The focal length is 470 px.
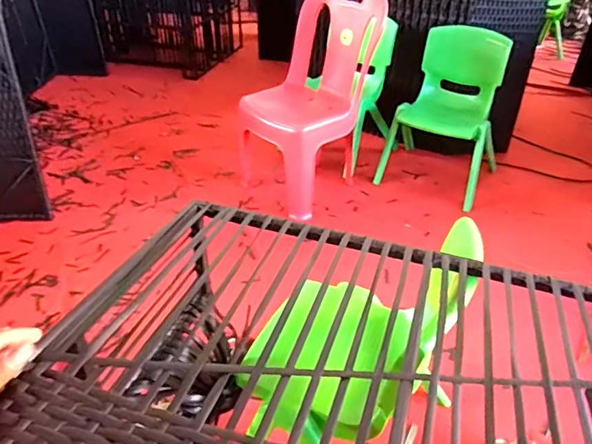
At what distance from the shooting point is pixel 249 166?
1.709 m

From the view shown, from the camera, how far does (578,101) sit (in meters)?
2.339

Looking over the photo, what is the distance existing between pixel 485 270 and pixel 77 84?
260.7cm

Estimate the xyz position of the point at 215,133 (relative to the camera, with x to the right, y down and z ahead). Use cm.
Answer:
(-34.4, -38.4, 212.9)

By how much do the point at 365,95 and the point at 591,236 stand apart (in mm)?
907

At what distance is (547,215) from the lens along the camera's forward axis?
1.494m

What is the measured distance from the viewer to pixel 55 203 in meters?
1.637

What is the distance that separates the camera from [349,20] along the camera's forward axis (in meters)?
1.552

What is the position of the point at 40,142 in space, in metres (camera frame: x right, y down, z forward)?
(-1.047, -0.325, 2.068)

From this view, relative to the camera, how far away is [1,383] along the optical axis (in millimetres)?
376

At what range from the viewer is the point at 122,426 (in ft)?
1.274

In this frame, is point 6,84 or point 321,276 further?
point 6,84

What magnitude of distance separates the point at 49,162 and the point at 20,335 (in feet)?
5.448

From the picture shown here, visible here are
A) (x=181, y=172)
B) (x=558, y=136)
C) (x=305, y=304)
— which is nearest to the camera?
(x=305, y=304)

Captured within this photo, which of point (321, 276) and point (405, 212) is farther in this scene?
point (405, 212)

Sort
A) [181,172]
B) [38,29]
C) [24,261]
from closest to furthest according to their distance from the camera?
[24,261] < [181,172] < [38,29]

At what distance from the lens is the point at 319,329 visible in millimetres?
861

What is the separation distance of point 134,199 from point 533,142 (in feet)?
5.702

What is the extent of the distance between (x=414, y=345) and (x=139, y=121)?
1976mm

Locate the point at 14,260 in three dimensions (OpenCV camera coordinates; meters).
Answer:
(-0.793, 0.110, 1.416)

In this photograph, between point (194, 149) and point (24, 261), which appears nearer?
point (24, 261)

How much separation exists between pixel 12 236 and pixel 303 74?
41.80 inches

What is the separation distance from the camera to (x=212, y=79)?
263.3 centimetres
